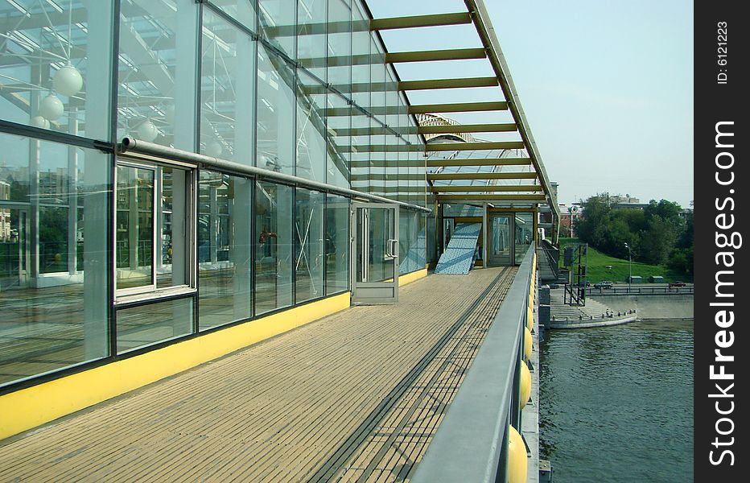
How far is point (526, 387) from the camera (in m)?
4.682
